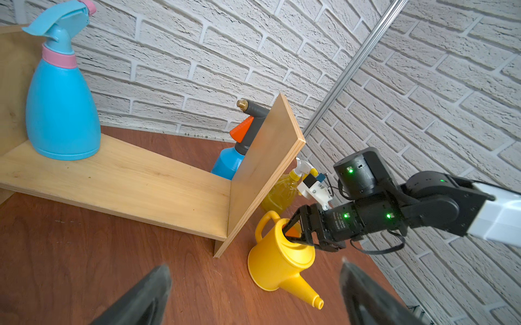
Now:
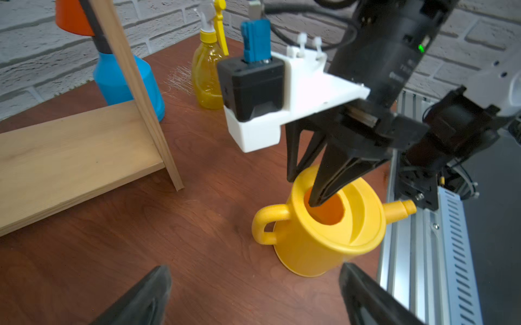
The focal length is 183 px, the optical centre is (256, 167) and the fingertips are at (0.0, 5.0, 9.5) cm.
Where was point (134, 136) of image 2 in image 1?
[219, 206]
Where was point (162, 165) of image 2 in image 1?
[224, 239]
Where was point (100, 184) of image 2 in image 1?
[187, 227]
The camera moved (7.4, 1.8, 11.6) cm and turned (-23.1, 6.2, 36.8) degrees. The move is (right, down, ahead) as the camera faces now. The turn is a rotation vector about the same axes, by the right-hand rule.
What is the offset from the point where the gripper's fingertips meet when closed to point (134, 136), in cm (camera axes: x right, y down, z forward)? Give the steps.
Same point in image 1: (219, 206)
Lens distortion: small
Without the rotation = (219, 206) rotated by (23.1, -6.2, -36.8) degrees = (208, 157)
Disparity in x = 208 - 134 = 74 px
Pixels from centre = 208 - 256 = -48 px
Depth = (focal length × move right - pixels from centre × move ahead) / disparity = (183 × 7.4 - (-48) × 11.6) / 74 = (1354.2 - (-556.8)) / 74 = 1911 / 74 = 25.8 cm
Right of the camera ≈ -17.2 cm
Down from the camera ≈ -4.2 cm
From the fingertips = (right, down, depth) - fingertips = (-17.2, -4.2, 25.8) - (0.0, 5.0, 9.5) = (-17.2, -9.2, 16.3) cm
Would the fingertips close on that exact spot? no
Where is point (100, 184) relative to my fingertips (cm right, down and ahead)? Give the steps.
Same point in image 1: (187, 227)
Lens distortion: small
Without the rotation = (187, 227) rotated by (23.1, -6.2, -36.8) degrees = (197, 190)
Disparity in x = 197 - 100 = 97 px
Pixels from centre = 197 - 256 = -59 px
Depth = (focal length × move right - pixels from centre × move ahead) / disparity = (183 × 7.4 - (-59) × 11.6) / 97 = (1354.2 - (-684.4)) / 97 = 2038.6 / 97 = 21.0 cm
Right of the camera = (x - centre x) × depth / focal length = (100 - 256) × 21.0 / 183 = -17.9 cm
Down from the camera = (y - centre y) × depth / focal length = (184 - 167) × 21.0 / 183 = 2.0 cm
From the fingertips = (right, down, depth) - fingertips = (-17.9, 2.0, 21.0) - (0.0, 5.0, 9.5) = (-17.9, -3.0, 11.5) cm
Would the fingertips close on that exact spot? no
